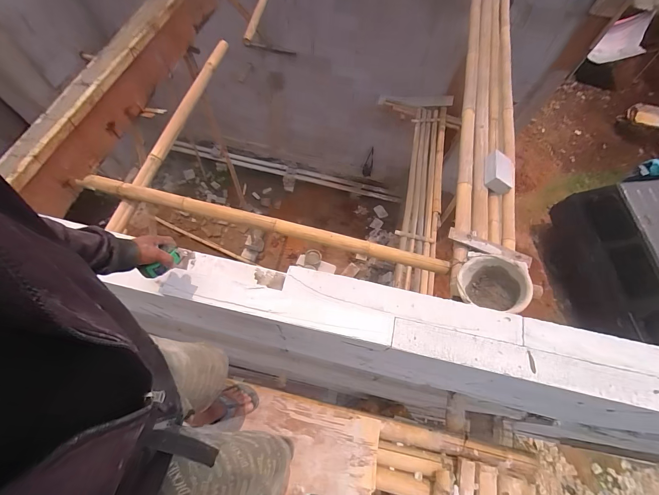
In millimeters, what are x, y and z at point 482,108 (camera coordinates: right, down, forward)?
(864, -784, 1715)

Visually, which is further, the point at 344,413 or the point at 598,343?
the point at 344,413

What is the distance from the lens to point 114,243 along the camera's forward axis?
21.76 inches

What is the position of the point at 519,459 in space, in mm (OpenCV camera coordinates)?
(695, 774, 1107)

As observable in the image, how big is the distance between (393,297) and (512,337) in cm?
29.1

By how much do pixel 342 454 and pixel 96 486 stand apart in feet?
3.568

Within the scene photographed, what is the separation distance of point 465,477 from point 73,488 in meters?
1.241

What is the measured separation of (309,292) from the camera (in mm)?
778

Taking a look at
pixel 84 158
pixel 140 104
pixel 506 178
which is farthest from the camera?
pixel 140 104

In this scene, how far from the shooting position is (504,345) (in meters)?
0.713

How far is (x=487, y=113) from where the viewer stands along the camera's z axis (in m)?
1.691

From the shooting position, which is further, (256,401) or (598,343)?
(256,401)

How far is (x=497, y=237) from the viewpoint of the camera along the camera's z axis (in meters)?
1.451

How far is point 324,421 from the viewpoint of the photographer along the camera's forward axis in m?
1.126

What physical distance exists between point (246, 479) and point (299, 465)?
2.060 feet

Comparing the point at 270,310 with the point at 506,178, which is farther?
the point at 506,178

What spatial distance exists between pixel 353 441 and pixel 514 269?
34.39 inches

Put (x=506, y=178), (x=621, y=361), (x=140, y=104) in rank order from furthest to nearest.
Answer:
(x=140, y=104)
(x=506, y=178)
(x=621, y=361)

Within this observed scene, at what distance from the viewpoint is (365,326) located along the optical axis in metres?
0.738

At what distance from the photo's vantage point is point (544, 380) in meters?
0.674

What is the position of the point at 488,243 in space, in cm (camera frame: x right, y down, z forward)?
(69.1, -1.8, 131.5)

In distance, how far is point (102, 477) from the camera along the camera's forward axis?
200 millimetres

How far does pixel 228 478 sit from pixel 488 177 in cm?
150.6
